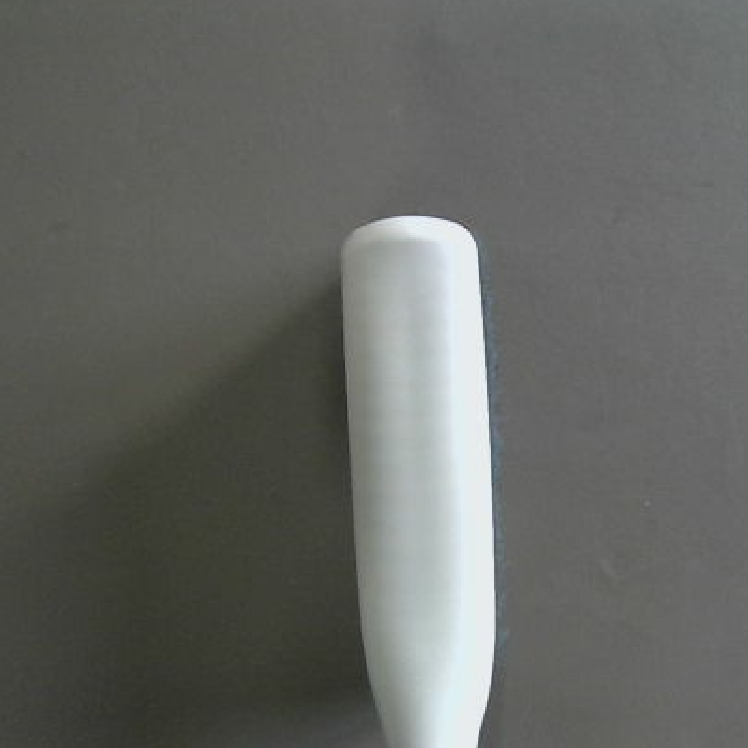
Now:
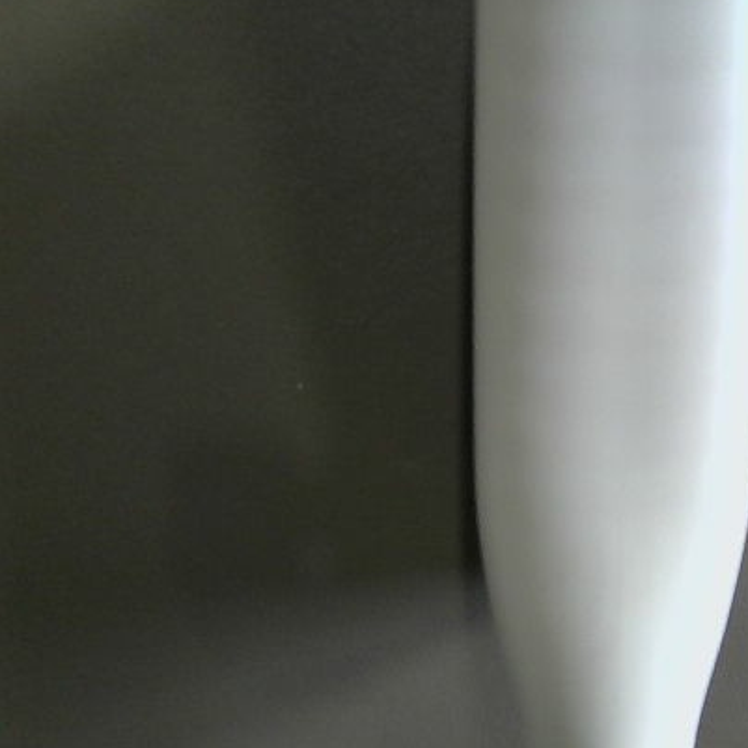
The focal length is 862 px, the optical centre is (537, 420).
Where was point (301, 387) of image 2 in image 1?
[294, 582]
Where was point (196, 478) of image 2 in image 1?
[237, 637]
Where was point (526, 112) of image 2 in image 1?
[369, 463]
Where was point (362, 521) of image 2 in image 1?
[330, 657]
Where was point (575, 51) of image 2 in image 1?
[386, 438]
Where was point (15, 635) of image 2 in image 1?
[136, 736]
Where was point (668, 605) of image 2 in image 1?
[449, 684]
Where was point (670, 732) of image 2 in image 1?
out of view
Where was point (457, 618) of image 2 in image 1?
hidden
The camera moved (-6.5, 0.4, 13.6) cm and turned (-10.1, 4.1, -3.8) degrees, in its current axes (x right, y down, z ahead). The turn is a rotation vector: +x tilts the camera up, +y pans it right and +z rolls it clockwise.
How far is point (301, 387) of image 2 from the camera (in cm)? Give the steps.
Same point in image 1: (294, 582)
Lens distortion: small
Without the rotation = (294, 582) rotated by (10.1, -4.1, 3.8) degrees = (225, 412)
Shift in x = 225 − 301 = -76 px
Pixels from centre = 225 − 537 = -312 px
Depth = (focal length × move right − pixels from centre × move ahead) ÷ shift = (862 × (-6.5) − (-312) × 13.6) ÷ (-76) = (-5603 − (-4243.2)) ÷ (-76) = -1359.8 ÷ (-76) = 17.9 cm
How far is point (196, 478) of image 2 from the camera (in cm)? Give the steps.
Same point in image 1: (237, 637)
Lens distortion: small
Without the rotation = (237, 637) rotated by (10.1, -4.1, 3.8) degrees = (166, 462)
Shift in x = 166 − 196 = -30 px
Pixels from centre = 166 − 537 = -371 px
Depth = (focal length × move right − pixels from centre × move ahead) ÷ shift = (862 × (-6.5) − (-371) × 13.6) ÷ (-30) = (-5603 − (-5045.6)) ÷ (-30) = -557.4 ÷ (-30) = 18.6 cm
